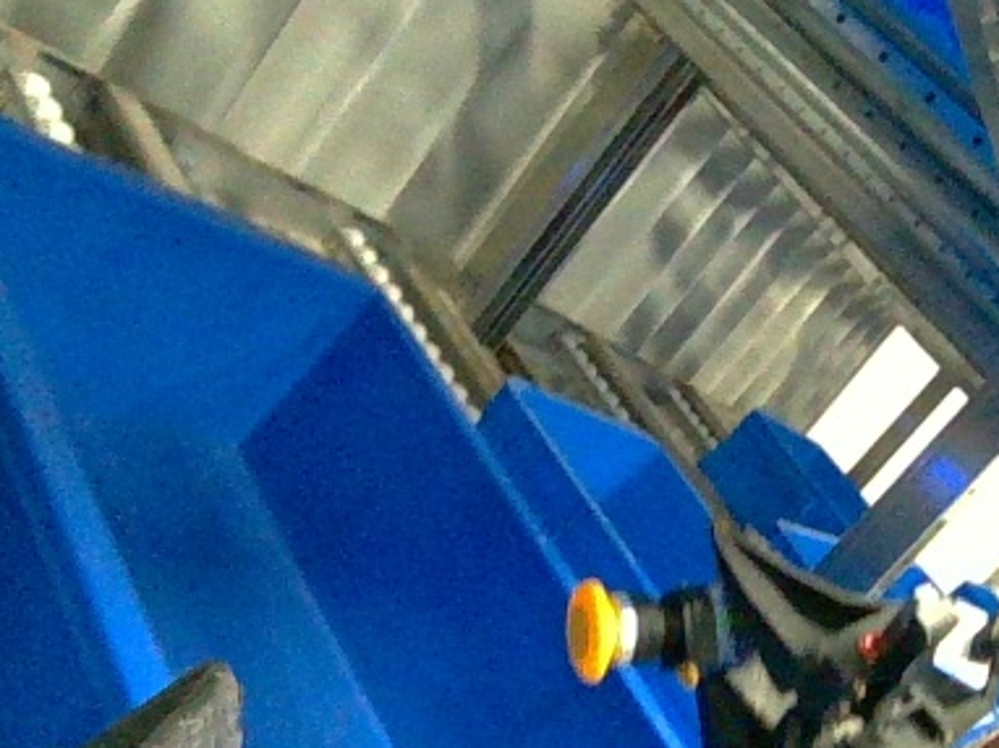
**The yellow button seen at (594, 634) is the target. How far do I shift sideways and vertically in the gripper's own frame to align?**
0.001 meters to the right, then 0.176 meters down

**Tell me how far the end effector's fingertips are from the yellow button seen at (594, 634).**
Around 0.293 meters

